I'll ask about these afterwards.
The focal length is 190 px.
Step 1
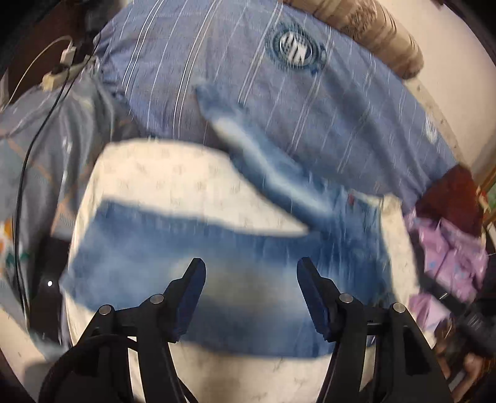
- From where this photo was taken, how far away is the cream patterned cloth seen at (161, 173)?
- about 250 mm
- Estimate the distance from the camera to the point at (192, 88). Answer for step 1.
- about 284 mm
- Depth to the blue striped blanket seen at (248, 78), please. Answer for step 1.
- about 286 mm
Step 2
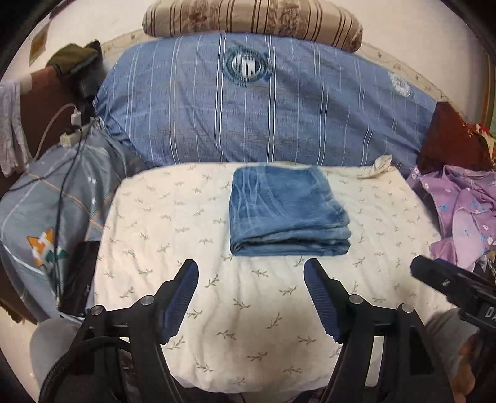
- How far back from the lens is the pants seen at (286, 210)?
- about 321 mm
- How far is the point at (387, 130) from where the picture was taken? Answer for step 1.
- about 326 mm
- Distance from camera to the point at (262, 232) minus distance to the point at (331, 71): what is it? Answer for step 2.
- about -163 mm
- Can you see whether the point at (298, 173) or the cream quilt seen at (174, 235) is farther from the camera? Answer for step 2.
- the point at (298, 173)
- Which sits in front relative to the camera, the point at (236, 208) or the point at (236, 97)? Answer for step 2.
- the point at (236, 208)
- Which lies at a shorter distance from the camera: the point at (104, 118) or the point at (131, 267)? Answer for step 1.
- the point at (131, 267)
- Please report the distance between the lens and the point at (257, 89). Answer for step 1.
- about 299 mm
